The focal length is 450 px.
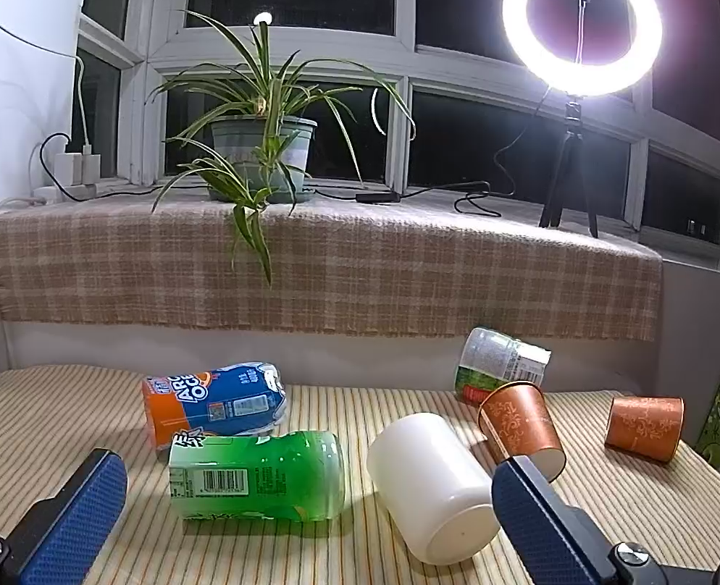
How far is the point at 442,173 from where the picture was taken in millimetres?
1292

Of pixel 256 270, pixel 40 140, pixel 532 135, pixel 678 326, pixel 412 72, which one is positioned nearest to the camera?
pixel 256 270

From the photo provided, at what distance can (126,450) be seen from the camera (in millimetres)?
338

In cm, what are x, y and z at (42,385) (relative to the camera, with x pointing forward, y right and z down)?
(41.4, -36.6, 10.2)

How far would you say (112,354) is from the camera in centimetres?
48.0

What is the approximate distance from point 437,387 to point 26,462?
0.47 meters

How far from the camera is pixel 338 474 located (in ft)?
0.92

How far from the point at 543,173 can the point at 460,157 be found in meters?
0.30

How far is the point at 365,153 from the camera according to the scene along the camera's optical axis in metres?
1.25

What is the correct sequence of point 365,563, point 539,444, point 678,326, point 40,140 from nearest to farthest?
point 365,563, point 539,444, point 40,140, point 678,326

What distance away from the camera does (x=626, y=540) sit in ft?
0.93

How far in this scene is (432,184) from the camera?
1.30 metres

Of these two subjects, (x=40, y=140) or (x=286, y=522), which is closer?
(x=286, y=522)

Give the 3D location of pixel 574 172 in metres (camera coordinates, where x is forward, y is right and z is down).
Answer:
(0.618, 0.335, -0.188)

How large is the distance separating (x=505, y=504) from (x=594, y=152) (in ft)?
5.19

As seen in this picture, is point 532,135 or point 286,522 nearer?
point 286,522

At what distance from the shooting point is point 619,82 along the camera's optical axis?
539mm

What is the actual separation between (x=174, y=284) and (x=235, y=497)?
280 mm

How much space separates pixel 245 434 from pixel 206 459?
0.11 metres

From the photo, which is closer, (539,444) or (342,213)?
(539,444)

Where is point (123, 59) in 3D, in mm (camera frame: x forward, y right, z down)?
(886, -559, -600)

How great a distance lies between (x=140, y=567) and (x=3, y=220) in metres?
0.45

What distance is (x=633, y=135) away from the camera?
132.2 centimetres
